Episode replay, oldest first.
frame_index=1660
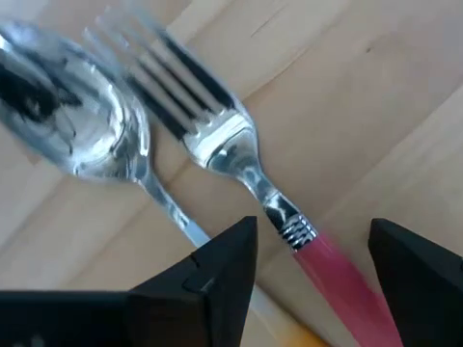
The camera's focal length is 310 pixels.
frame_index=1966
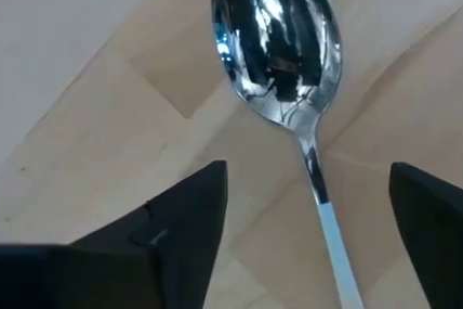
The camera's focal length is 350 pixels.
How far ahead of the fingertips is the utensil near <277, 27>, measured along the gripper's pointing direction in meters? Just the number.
0.026
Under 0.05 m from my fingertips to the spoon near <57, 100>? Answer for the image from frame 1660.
no
